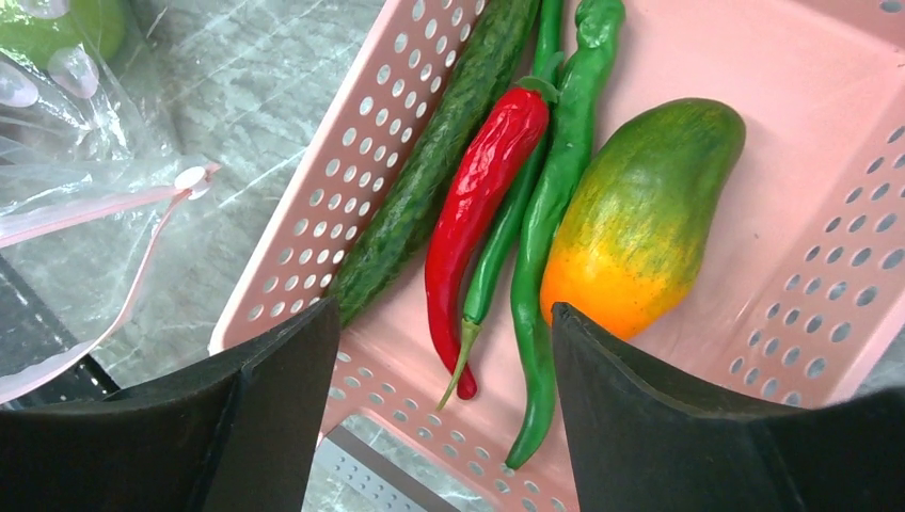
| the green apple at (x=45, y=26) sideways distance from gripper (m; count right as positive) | -0.229 |
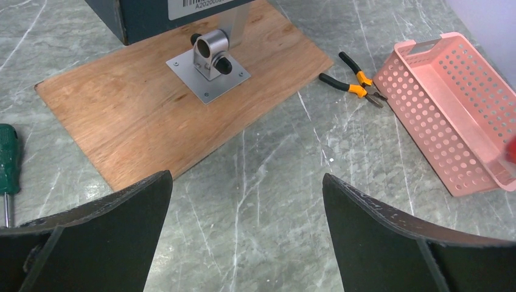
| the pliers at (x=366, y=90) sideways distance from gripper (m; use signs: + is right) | +0.214 |
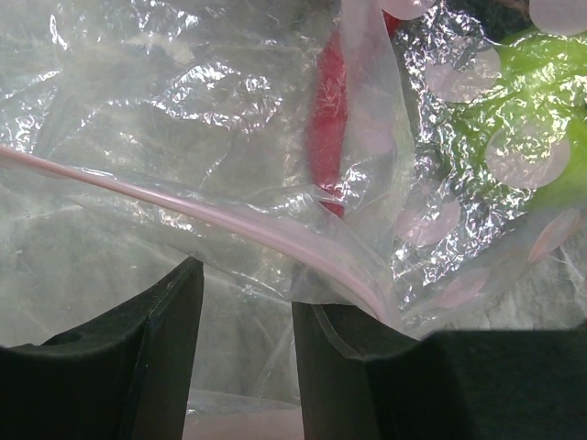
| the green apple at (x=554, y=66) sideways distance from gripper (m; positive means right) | +0.109 |
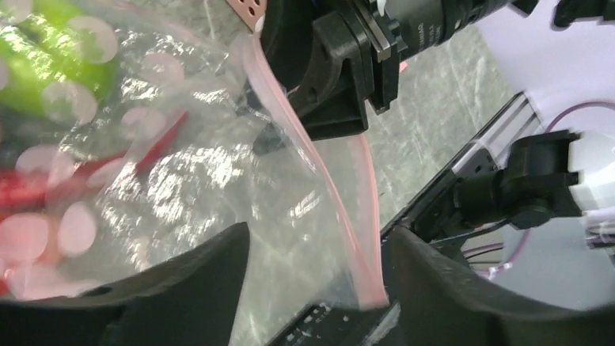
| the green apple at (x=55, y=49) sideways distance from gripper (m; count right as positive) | -0.157 |
